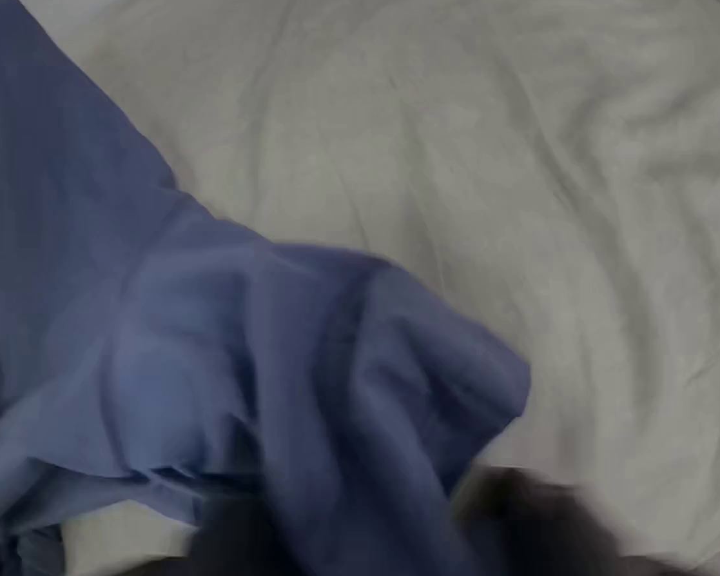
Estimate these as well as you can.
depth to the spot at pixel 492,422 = 9.9 cm.
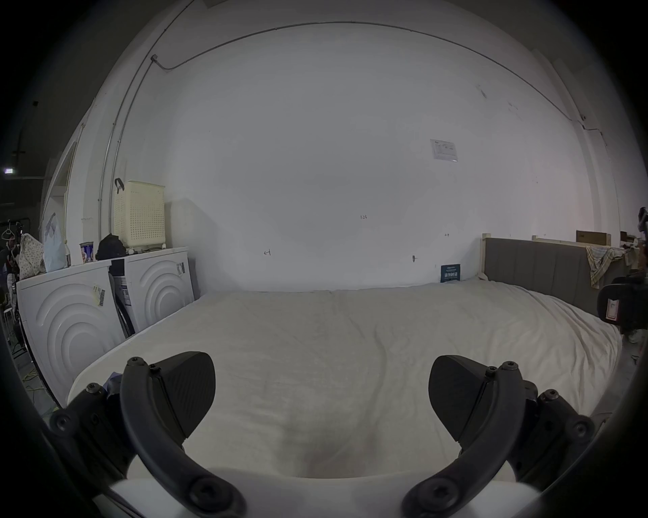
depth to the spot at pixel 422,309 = 76.6 cm.
